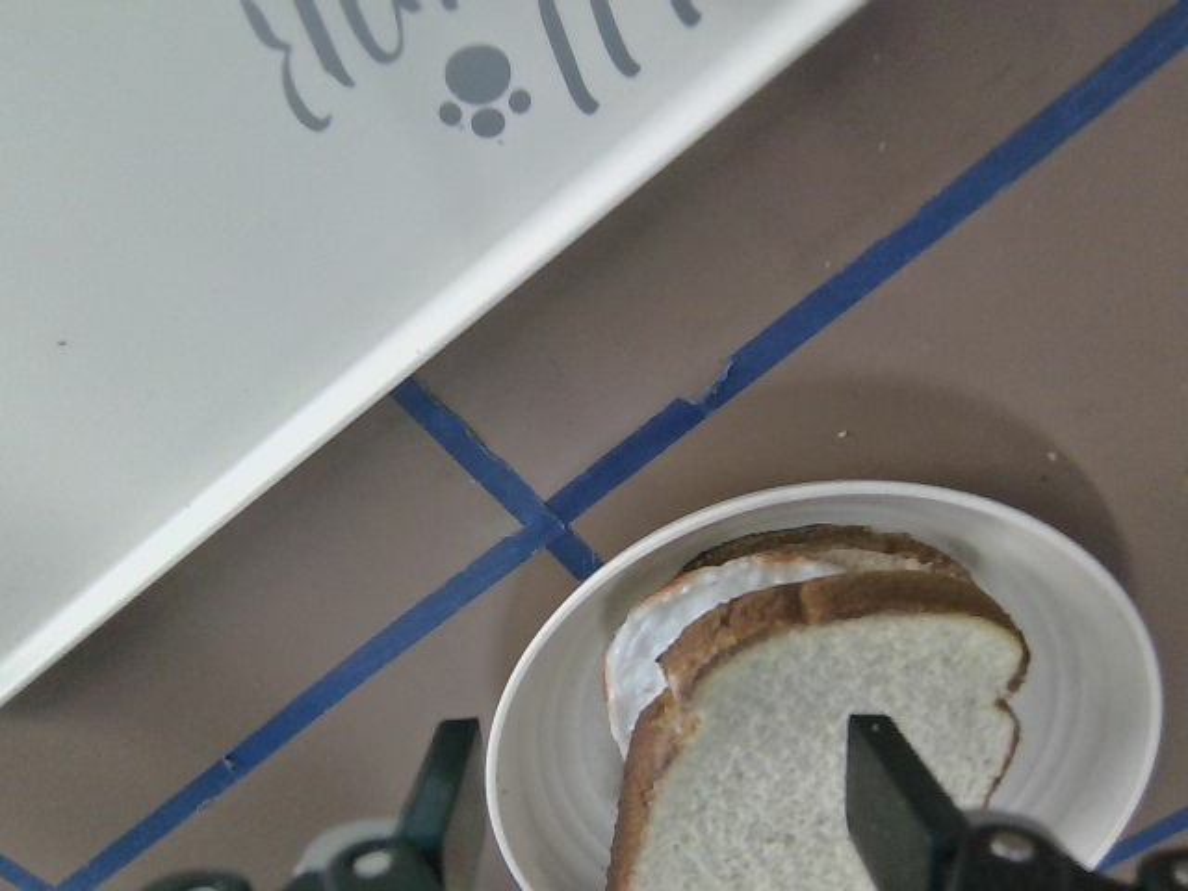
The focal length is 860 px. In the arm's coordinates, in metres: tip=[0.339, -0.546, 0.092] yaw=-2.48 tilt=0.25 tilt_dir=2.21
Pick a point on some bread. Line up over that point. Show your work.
Bread: at (732, 799)
Where the gripper would land: (642, 558)
Offset right in the picture ≈ 0.023 m
Offset up in the picture ≈ -0.060 m
Picture right, in the arm's axes = (cos(yaw), sin(yaw)) = (cos(-2.48), sin(-2.48)) = (-0.789, -0.614)
Picture up, in the arm's axes = (-sin(yaw), cos(yaw)) = (0.614, -0.789)
Move = offset right × picture right + offset up × picture up = 0.023 × (-0.789, -0.614) + (-0.060) × (0.614, -0.789) = (-0.055, 0.033) m
Goal = tip + move = (0.339, -0.546) + (-0.055, 0.033) = (0.284, -0.513) m
Distance to move = √((-0.055)² + 0.033²) = 0.064 m
Already lined up (within 0.02 m)? 0.064 ≥ 0.02, so no
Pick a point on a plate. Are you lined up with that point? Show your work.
Plate: at (1086, 704)
Where the gripper would land: (642, 558)
Offset right in the picture ≈ 0.136 m
Offset up in the picture ≈ -0.059 m
Picture right, in the arm's axes = (cos(yaw), sin(yaw)) = (cos(-2.48), sin(-2.48)) = (-0.789, -0.614)
Picture up, in the arm's axes = (-sin(yaw), cos(yaw)) = (0.614, -0.789)
Move = offset right × picture right + offset up × picture up = 0.136 × (-0.789, -0.614) + (-0.059) × (0.614, -0.789) = (-0.144, -0.037) m
Goal = tip + move = (0.339, -0.546) + (-0.144, -0.037) = (0.195, -0.583) m
Distance to move = √((-0.144)² + (-0.037)²) = 0.149 m
Lined up (within 0.02 m)? 0.149 ≥ 0.02, so no
